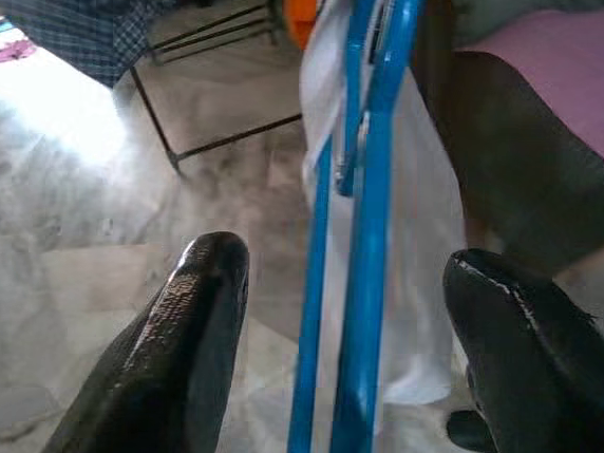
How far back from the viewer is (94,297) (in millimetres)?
1066

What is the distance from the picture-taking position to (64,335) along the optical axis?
1.009 meters

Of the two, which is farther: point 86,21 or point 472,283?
point 86,21

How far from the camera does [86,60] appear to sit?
2.398ft

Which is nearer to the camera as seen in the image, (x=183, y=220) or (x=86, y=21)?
(x=86, y=21)

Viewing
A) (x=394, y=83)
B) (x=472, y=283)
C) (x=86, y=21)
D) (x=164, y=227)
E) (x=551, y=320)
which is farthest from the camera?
(x=164, y=227)

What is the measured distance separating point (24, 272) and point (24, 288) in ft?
0.190

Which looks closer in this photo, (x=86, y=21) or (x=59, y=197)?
(x=86, y=21)

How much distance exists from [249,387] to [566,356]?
86.6 cm

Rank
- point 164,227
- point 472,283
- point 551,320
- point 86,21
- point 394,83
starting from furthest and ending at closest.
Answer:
point 164,227, point 86,21, point 394,83, point 472,283, point 551,320

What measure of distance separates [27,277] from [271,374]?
73.3cm

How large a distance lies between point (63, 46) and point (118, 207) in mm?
634

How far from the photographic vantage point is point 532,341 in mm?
64

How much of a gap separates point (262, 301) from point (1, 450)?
586mm

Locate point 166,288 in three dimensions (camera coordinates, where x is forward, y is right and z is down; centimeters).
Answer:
(7.4, -2.3, 1.1)

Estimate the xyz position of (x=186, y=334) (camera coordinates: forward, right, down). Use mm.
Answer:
(64, -17, 16)

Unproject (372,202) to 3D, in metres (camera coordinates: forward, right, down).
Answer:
(0.125, 0.021, -0.007)

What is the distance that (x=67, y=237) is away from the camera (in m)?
1.228

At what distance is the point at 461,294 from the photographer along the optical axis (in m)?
0.094

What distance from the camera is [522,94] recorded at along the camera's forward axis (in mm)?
684

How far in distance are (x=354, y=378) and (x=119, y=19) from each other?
0.800m

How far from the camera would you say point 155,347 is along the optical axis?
0.202 feet

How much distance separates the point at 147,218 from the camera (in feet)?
4.015
